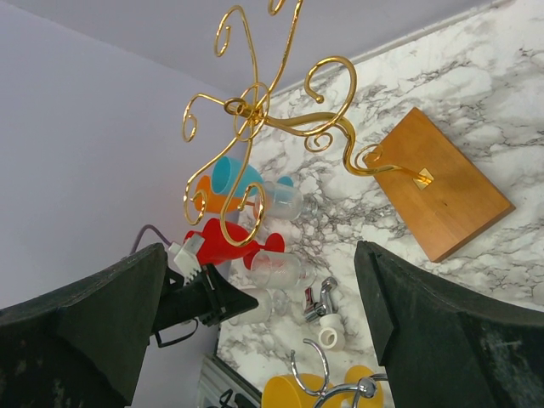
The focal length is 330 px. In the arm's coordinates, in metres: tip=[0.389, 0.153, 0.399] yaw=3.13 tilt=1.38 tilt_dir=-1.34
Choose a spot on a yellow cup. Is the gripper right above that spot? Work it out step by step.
Yellow cup: pixel (282, 393)
Spot straight below the gripper: (539, 302)
Offset right in the image ≈ -0.282 m
Offset up in the image ≈ -0.102 m
Image right, in the arm's axes = (cos(yaw), sin(yaw)) = (cos(3.13), sin(3.13)) = (-1.000, 0.012)
Image up, in the arm's axes = (-sin(yaw), cos(yaw)) = (-0.012, -1.000)
Move = offset right * image right + offset up * image up = -0.282 * (-1.000, 0.012) + (-0.102) * (-0.012, -1.000) = (0.283, 0.099) m
Target = tip + move = (0.389, 0.153) + (0.283, 0.099) = (0.672, 0.252) m
Distance to move = sqrt(0.283^2 + 0.099^2) = 0.300 m
Lined up (within 0.02 m)? 0.300 >= 0.02, so no
